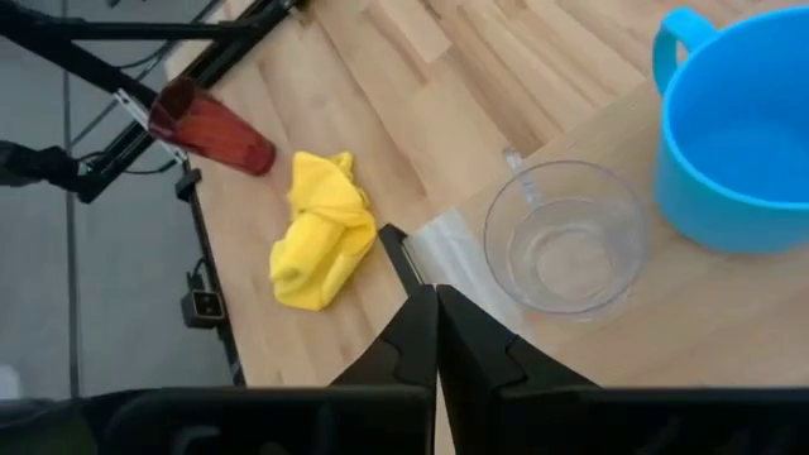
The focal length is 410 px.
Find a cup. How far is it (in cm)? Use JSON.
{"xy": [564, 240], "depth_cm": 26.4}
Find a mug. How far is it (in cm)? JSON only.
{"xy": [741, 139], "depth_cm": 22.4}
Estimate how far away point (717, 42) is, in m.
0.178
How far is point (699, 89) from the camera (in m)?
0.197
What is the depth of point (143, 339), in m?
2.016
